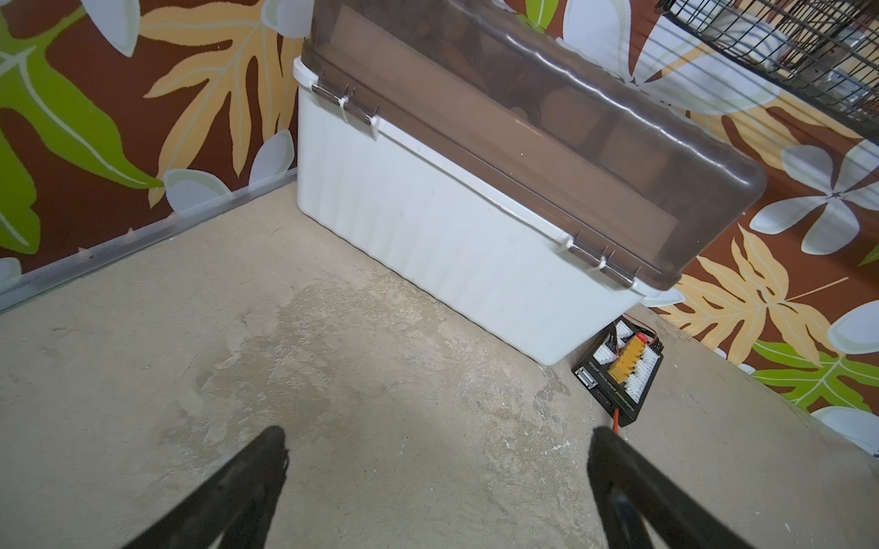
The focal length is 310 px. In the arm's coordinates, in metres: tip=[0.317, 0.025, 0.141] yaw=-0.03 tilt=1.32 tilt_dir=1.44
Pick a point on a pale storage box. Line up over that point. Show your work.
Pale storage box: at (490, 164)
Where the gripper would land: (344, 536)
Gap right in the picture ≈ 0.035 m
Gap up in the picture ≈ 0.176 m
Picture right, in the arm's axes = (cos(yaw), sin(yaw)) = (cos(-0.03), sin(-0.03)) = (1.000, -0.030)
Picture up, in the arm's axes = (-sin(yaw), cos(yaw)) = (0.030, 1.000)
Move = gap right * picture right + gap up * picture up = 0.035 * (1.000, -0.030) + 0.176 * (0.030, 1.000) = (0.040, 0.175) m
Goal = tip + move = (0.317, 0.025) + (0.040, 0.175) = (0.357, 0.200) m
Length of the move = sqrt(0.040^2 + 0.175^2) = 0.180 m
Lined up already (within 0.02 m)? 0.180 >= 0.02, so no
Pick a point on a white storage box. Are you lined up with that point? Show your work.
White storage box: at (401, 201)
Where the gripper would land: (344, 536)
Gap right in the picture ≈ -0.013 m, ignoring height (the point only appears right of the landing spot because of the viewpoint)
Gap up in the picture ≈ 0.195 m
Picture right, in the arm's axes = (cos(yaw), sin(yaw)) = (cos(-0.03), sin(-0.03)) = (1.000, -0.030)
Picture up, in the arm's axes = (-sin(yaw), cos(yaw)) = (0.030, 1.000)
Move = gap right * picture right + gap up * picture up = -0.013 * (1.000, -0.030) + 0.195 * (0.030, 1.000) = (-0.007, 0.195) m
Goal = tip + move = (0.317, 0.025) + (-0.007, 0.195) = (0.310, 0.220) m
Length of the move = sqrt((-0.007)^2 + 0.195^2) = 0.195 m
Lined up (within 0.02 m)? 0.195 >= 0.02, so no
